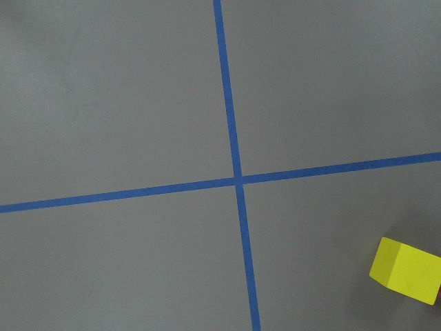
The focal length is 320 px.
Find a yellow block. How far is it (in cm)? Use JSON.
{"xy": [406, 270], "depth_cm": 32.8}
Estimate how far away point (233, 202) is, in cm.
40.0
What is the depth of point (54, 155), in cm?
42.5
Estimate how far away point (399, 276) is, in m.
0.33
